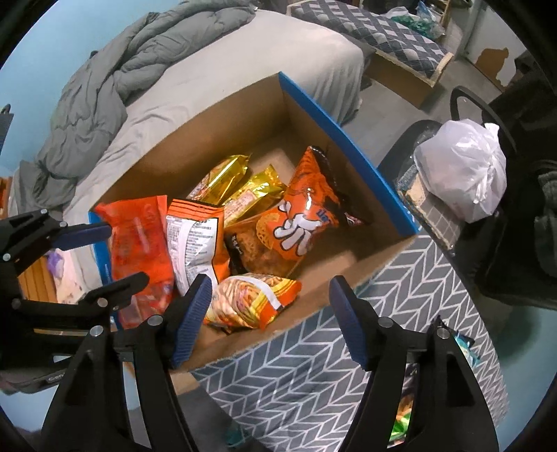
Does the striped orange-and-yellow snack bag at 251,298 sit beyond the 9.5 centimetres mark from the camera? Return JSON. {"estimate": true}
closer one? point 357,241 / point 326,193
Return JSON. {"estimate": "point 326,193"}
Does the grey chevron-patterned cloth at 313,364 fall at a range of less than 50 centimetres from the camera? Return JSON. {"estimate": true}
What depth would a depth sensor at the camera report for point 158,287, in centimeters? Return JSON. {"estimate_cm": 19.5}
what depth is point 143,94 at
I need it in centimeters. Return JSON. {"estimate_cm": 78.0}
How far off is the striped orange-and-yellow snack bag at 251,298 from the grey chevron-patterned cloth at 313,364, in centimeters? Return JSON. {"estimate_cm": 14.1}
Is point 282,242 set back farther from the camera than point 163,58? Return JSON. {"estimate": false}
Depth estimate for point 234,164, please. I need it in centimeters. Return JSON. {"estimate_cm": 25.7}
